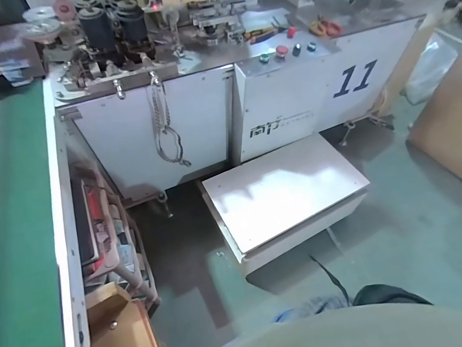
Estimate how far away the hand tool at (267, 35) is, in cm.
84.6
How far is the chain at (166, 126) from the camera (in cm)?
81.2
